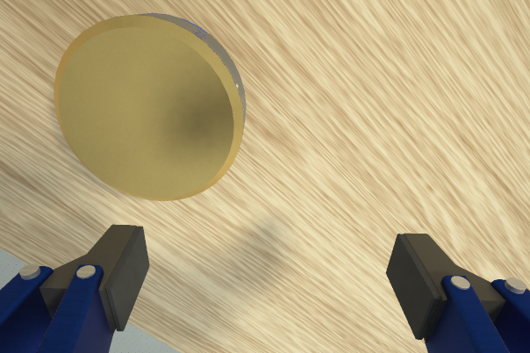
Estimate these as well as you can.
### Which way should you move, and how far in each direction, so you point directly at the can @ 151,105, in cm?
Left by 5.0 cm, then up by 3.6 cm.

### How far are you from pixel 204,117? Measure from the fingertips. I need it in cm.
Approx. 6.7 cm.

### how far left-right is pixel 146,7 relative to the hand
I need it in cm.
Left by 5.7 cm.

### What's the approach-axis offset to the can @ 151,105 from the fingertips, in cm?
Approx. 5.3 cm.

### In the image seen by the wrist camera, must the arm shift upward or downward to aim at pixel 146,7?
Up.

